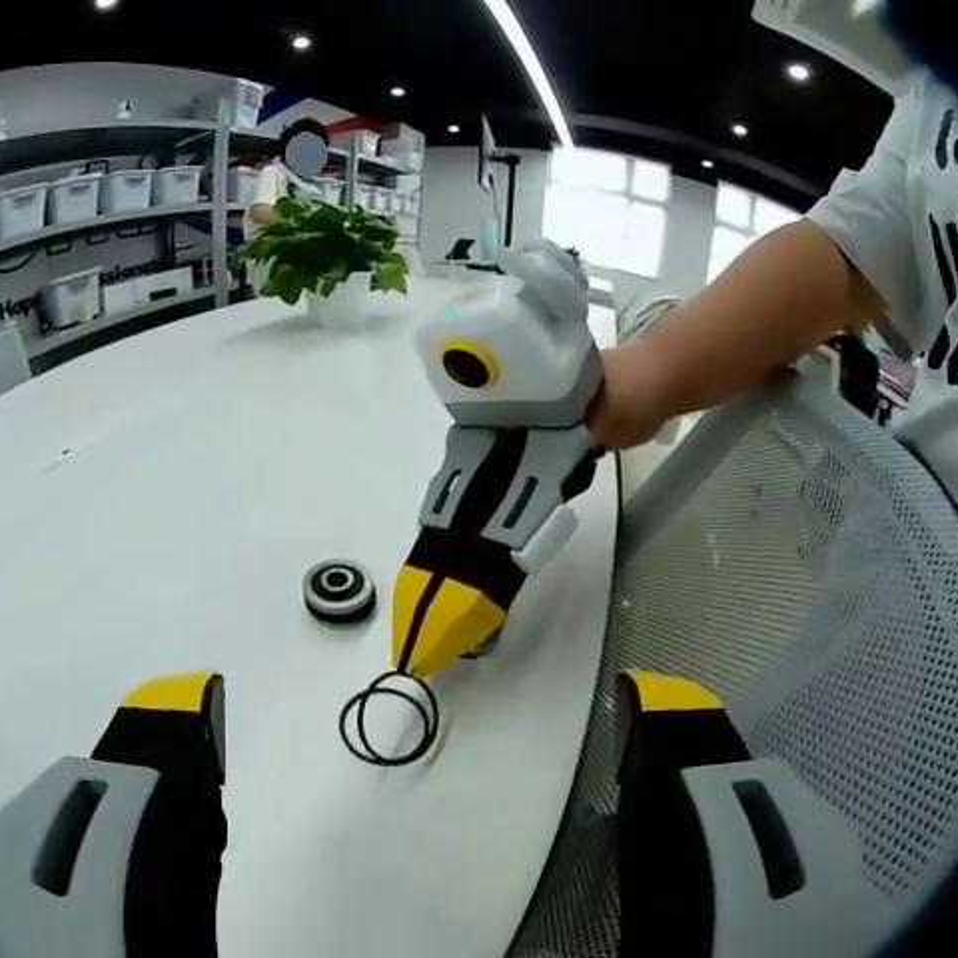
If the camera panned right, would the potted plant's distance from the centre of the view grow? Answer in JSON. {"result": "yes"}
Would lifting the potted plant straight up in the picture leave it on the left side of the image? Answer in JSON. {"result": "yes"}
